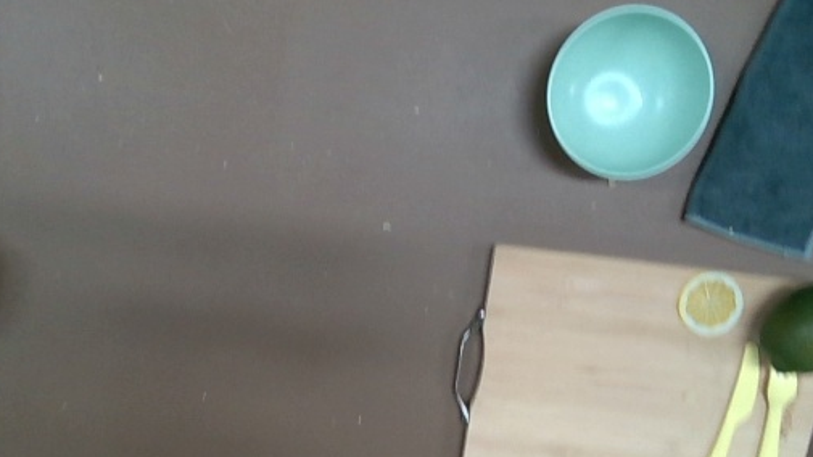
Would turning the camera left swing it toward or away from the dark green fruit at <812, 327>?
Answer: away from
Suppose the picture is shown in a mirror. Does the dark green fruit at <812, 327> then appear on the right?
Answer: no
